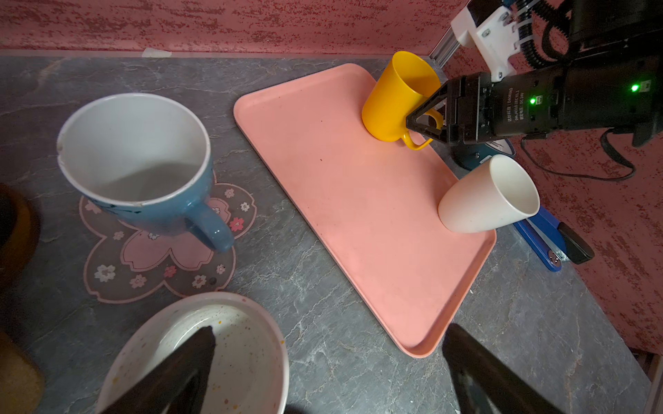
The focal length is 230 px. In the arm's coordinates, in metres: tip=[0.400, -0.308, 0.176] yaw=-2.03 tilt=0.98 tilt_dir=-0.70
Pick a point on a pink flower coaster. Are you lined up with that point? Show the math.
Pink flower coaster: at (136, 260)
Going straight down, the gripper lands at: (272, 337)
Error right in the picture ≈ -0.129 m
Error up in the picture ≈ 0.060 m
Picture right, in the arm's axes = (cos(yaw), sin(yaw)) = (cos(-2.03), sin(-2.03)) = (-0.443, -0.896)
Picture up, in the arm's axes = (-sin(yaw), cos(yaw)) = (0.896, -0.443)
Move = error right · picture right + error up · picture up = -0.129 · (-0.443, -0.896) + 0.060 · (0.896, -0.443) = (0.111, 0.089) m
Goal = tip + move = (0.400, -0.308) + (0.111, 0.089) = (0.511, -0.219) m
Distance to move = √(0.111² + 0.089²) = 0.142 m
Lined up (within 0.02 m)? 0.142 ≥ 0.02, so no
